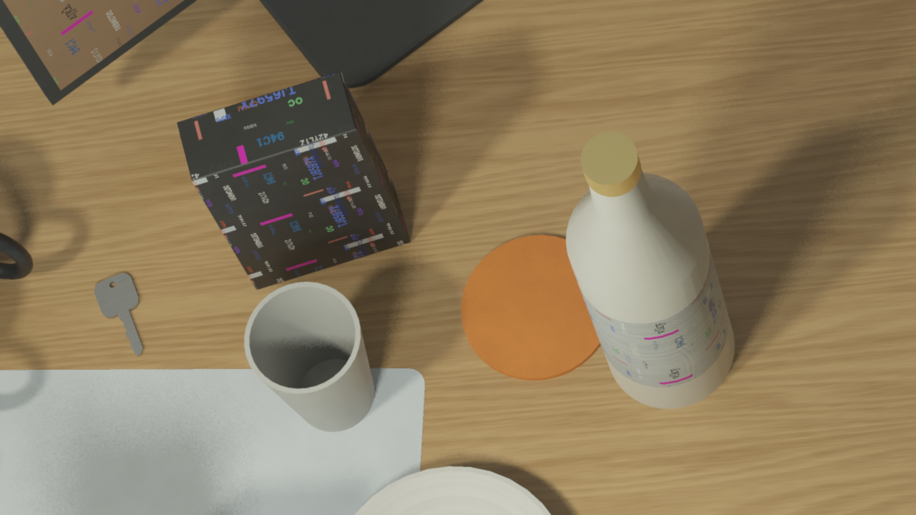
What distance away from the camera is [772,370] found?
2322mm

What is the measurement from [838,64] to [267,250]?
0.364 meters

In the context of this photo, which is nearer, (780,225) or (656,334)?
(656,334)

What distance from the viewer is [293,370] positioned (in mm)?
2345

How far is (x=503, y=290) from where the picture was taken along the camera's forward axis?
2362mm

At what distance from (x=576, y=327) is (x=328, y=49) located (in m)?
0.242

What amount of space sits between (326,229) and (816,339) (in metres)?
0.296

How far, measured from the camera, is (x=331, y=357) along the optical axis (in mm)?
2362

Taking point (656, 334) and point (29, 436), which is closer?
point (656, 334)

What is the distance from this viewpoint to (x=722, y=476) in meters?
2.304

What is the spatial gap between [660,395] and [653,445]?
0.114 feet

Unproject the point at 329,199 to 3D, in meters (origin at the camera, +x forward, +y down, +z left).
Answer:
(2.298, -0.034, 0.075)

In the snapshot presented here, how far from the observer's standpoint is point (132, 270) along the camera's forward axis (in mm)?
2409

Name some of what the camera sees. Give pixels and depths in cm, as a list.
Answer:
- key [120, 305]: 239.9 cm
- coaster [528, 310]: 235.5 cm

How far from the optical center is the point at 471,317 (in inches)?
92.89

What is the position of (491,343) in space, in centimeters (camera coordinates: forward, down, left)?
(235.1, 5.1, -2.0)

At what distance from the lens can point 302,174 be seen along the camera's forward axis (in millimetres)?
2257
